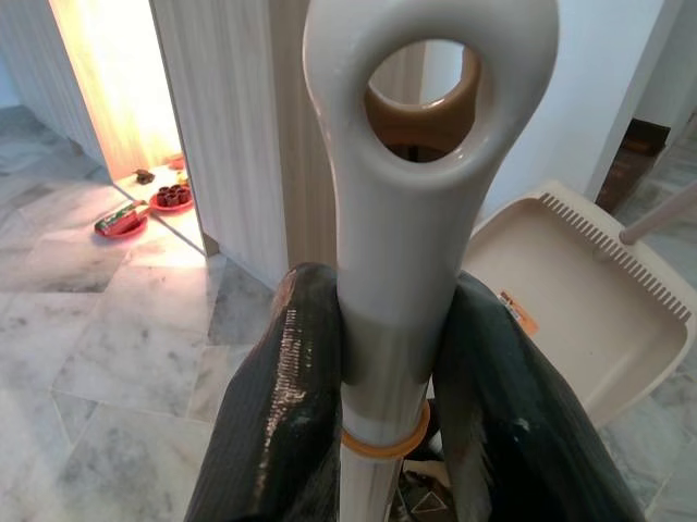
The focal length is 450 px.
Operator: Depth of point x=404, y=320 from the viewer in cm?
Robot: 7.6 cm
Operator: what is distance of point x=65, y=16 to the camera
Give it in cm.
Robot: 132.2 cm
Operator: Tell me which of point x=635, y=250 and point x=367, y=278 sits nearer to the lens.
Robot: Point x=367, y=278
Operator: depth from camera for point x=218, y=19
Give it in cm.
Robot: 77.3 cm
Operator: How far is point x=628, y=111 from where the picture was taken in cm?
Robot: 84.7 cm
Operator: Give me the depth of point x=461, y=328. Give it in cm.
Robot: 7.6 cm
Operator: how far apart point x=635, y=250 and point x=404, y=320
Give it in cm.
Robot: 50.9 cm
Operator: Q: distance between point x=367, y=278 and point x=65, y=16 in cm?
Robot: 168.7 cm
